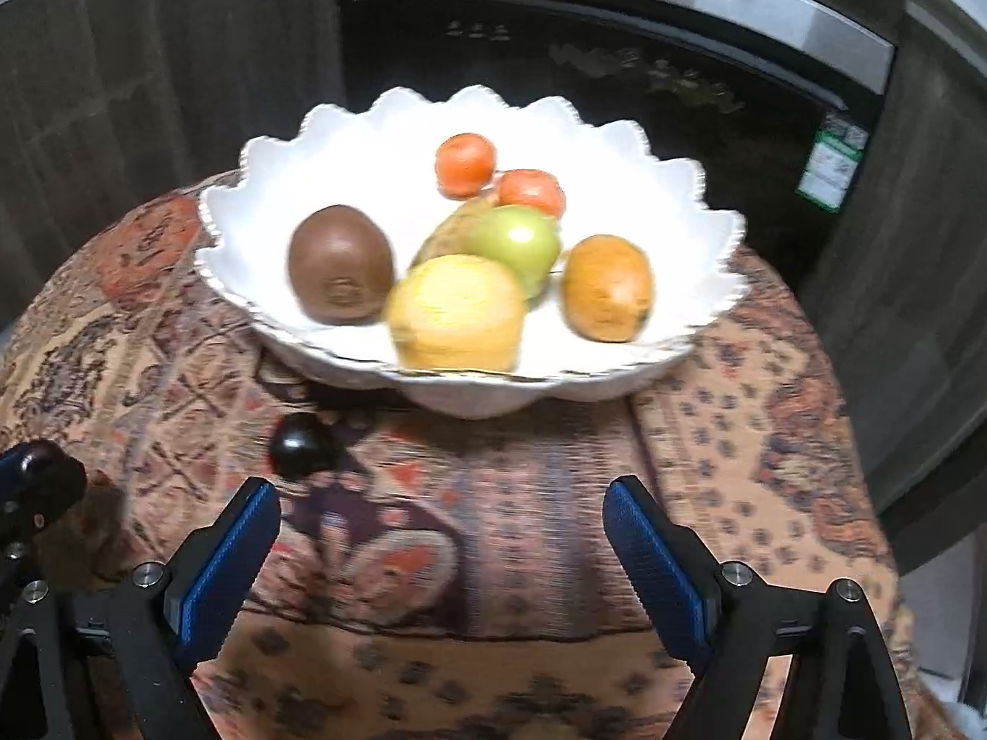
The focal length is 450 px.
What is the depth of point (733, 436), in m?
0.18
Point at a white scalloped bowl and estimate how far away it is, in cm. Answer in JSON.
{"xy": [371, 162], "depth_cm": 29.9}
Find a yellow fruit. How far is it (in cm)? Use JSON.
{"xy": [456, 312], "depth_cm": 16.0}
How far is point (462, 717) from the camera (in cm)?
11.4
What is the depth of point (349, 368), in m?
0.14
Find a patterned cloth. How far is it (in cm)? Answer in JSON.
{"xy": [440, 630], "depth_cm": 13.7}
